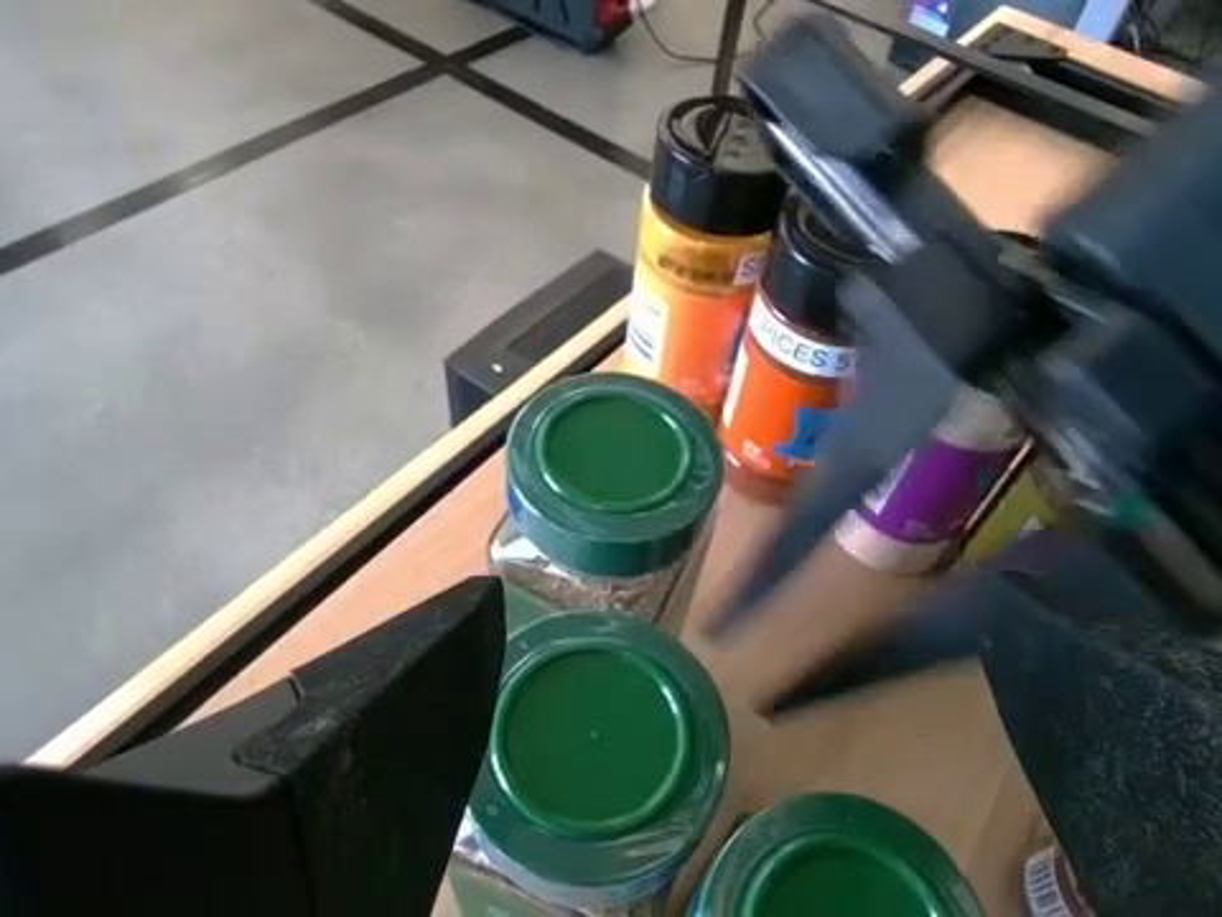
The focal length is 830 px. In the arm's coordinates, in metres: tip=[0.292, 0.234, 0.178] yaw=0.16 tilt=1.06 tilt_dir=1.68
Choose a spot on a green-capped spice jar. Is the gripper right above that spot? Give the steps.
Green-capped spice jar: at (596, 790)
Going straight down, the gripper lands at: (700, 716)
Error right in the image ≈ -0.016 m
Error up in the image ≈ -0.013 m
Image right, in the arm's axes = (cos(yaw), sin(yaw)) = (cos(0.16), sin(0.16)) = (0.987, 0.159)
Image up, in the arm's axes = (-sin(yaw), cos(yaw)) = (-0.159, 0.987)
Move = error right × image right + error up × image up = -0.016 × (0.987, 0.159) + (-0.013) × (-0.159, 0.987) = (-0.014, -0.015) m
Target = tip + move = (0.292, 0.234) + (-0.014, -0.015) = (0.278, 0.219) m
Distance to move = √((-0.014)² + (-0.015)²) = 0.021 m
Lined up (within 0.02 m)? 0.021 ≥ 0.02, so no
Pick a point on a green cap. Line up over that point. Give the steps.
Green cap: at (614, 444)
Going straight down, the gripper lands at: (700, 716)
Error right in the image ≈ -0.016 m
Error up in the image ≈ 0.055 m
Image right, in the arm's axes = (cos(yaw), sin(yaw)) = (cos(0.16), sin(0.16)) = (0.987, 0.159)
Image up, in the arm's axes = (-sin(yaw), cos(yaw)) = (-0.159, 0.987)
Move = error right × image right + error up × image up = -0.016 × (0.987, 0.159) + 0.055 × (-0.159, 0.987) = (-0.025, 0.052) m
Target = tip + move = (0.292, 0.234) + (-0.025, 0.052) = (0.267, 0.286) m
Distance to move = √((-0.025)² + 0.052²) = 0.058 m
Already lined up (within 0.02 m)? 0.058 ≥ 0.02, so no
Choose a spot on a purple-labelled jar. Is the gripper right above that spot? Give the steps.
Purple-labelled jar: at (897, 531)
Going straight down, the gripper lands at: (700, 716)
Error right in the image ≈ 0.077 m
Error up in the image ≈ 0.100 m
Image right, in the arm's axes = (cos(yaw), sin(yaw)) = (cos(0.16), sin(0.16)) = (0.987, 0.159)
Image up, in the arm's axes = (-sin(yaw), cos(yaw)) = (-0.159, 0.987)
Move = error right × image right + error up × image up = 0.077 × (0.987, 0.159) + 0.100 × (-0.159, 0.987) = (0.060, 0.111) m
Target = tip + move = (0.292, 0.234) + (0.060, 0.111) = (0.352, 0.345) m
Distance to move = √(0.060² + 0.111²) = 0.126 m
Lined up (within 0.02 m)? 0.126 ≥ 0.02, so no
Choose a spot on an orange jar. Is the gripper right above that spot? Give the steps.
Orange jar: at (795, 355)
Going straight down, the gripper lands at: (700, 716)
Error right in the image ≈ 0.036 m
Error up in the image ≈ 0.126 m
Image right, in the arm's axes = (cos(yaw), sin(yaw)) = (cos(0.16), sin(0.16)) = (0.987, 0.159)
Image up, in the arm's axes = (-sin(yaw), cos(yaw)) = (-0.159, 0.987)
Move = error right × image right + error up × image up = 0.036 × (0.987, 0.159) + 0.126 × (-0.159, 0.987) = (0.015, 0.130) m
Target = tip + move = (0.292, 0.234) + (0.015, 0.130) = (0.307, 0.364) m
Distance to move = √(0.015² + 0.130²) = 0.131 m
Lined up (within 0.02 m)? 0.131 ≥ 0.02, so no
